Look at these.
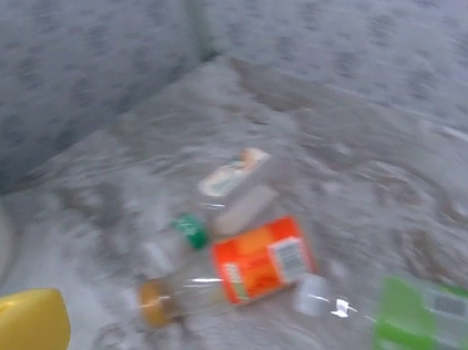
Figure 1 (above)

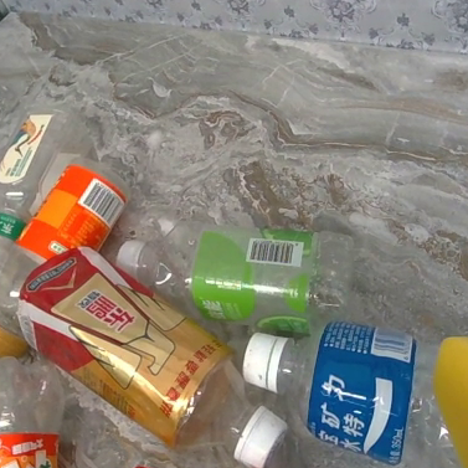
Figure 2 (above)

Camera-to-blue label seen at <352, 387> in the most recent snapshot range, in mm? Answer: 238 mm
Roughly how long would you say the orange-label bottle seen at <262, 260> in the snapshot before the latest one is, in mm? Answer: 78 mm
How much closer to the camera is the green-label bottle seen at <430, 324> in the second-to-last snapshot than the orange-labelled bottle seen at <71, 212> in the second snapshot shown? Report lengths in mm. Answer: 70 mm
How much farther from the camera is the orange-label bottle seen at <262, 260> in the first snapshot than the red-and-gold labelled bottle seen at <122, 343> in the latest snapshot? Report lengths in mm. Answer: 84 mm
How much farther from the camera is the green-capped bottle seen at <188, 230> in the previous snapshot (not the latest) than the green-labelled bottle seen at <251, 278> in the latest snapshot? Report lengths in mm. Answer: 114 mm
